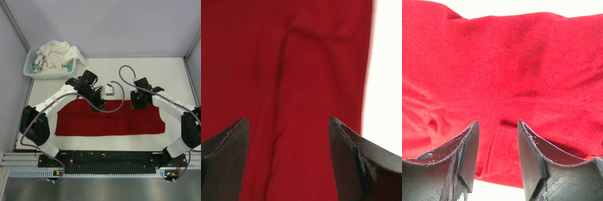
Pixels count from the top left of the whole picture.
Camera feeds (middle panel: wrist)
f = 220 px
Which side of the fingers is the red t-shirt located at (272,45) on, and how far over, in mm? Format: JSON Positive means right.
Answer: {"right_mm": -19}
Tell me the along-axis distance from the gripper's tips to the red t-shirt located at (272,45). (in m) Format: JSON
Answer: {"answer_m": 0.132}
